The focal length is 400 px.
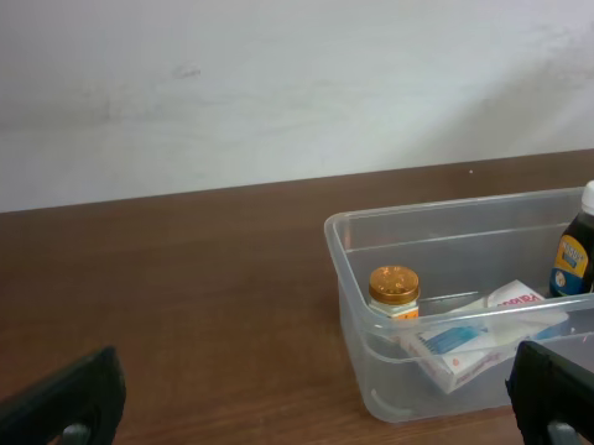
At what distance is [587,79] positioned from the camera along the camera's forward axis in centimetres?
63.6

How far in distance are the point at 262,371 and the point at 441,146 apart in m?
0.49

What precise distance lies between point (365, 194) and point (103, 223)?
0.36 m

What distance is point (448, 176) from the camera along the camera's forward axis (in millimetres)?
626

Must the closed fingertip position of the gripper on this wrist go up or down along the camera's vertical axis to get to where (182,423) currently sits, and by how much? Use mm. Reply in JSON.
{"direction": "down", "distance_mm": 104}

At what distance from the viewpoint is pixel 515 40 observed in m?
0.59

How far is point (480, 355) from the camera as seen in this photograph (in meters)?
0.23

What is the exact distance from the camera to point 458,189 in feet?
1.90

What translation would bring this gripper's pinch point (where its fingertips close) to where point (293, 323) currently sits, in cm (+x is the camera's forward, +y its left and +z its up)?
(26.3, 0.7, -5.6)

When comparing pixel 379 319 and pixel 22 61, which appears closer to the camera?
pixel 379 319

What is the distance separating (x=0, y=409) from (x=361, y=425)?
0.24 m

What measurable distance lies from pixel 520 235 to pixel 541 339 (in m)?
0.13

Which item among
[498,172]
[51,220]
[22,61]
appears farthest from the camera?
[498,172]

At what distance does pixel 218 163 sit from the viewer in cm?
61.4

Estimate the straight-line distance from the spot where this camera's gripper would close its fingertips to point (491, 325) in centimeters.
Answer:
16.3

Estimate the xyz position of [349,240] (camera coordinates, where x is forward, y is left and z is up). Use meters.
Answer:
(0.315, -0.042, -0.014)

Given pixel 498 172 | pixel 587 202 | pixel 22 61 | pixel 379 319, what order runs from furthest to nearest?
pixel 498 172 → pixel 22 61 → pixel 587 202 → pixel 379 319

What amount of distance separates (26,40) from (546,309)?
0.62 metres

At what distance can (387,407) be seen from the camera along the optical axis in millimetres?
256

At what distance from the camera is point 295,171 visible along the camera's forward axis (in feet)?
2.09

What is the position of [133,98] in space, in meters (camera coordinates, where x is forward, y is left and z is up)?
(0.557, 0.221, 0.169)

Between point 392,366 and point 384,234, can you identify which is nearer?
point 392,366

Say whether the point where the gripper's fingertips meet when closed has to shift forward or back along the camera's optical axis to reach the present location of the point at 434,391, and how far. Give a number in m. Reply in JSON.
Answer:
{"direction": "forward", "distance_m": 0.141}

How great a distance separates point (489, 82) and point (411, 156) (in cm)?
16.6

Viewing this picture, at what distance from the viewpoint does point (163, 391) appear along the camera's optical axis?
0.30 metres

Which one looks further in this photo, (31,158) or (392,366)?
(31,158)

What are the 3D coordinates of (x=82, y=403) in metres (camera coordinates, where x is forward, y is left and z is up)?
(0.082, 0.042, -0.036)
